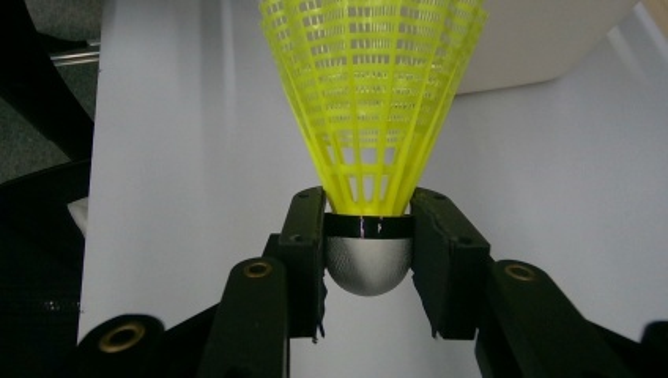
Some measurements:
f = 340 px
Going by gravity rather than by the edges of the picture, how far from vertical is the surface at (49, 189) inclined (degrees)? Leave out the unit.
83
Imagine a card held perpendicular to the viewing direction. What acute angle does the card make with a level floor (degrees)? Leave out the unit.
21
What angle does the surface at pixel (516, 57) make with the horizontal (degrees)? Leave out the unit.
87
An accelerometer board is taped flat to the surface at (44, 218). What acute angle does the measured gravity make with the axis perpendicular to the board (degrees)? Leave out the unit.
75
